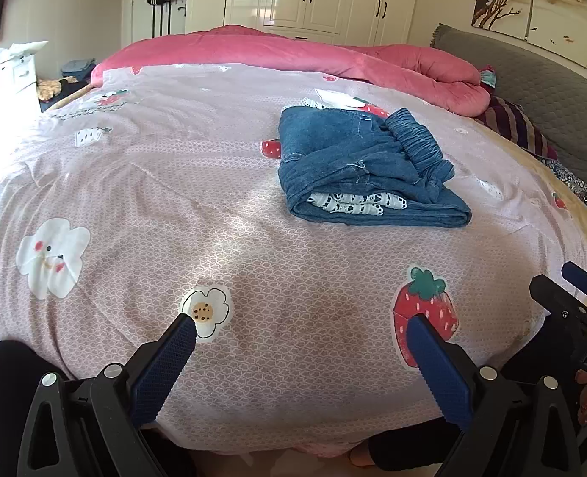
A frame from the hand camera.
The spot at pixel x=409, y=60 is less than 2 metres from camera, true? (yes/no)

yes

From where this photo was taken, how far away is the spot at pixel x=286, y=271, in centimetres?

The spot at pixel x=286, y=271 sits about 16.6 centimetres away.

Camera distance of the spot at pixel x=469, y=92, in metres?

Its depth is about 0.830 metres.

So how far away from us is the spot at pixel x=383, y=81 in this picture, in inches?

That's 27.1 inches.

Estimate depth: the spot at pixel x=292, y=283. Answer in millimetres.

Approximately 161 millimetres.

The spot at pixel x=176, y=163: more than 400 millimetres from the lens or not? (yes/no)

no

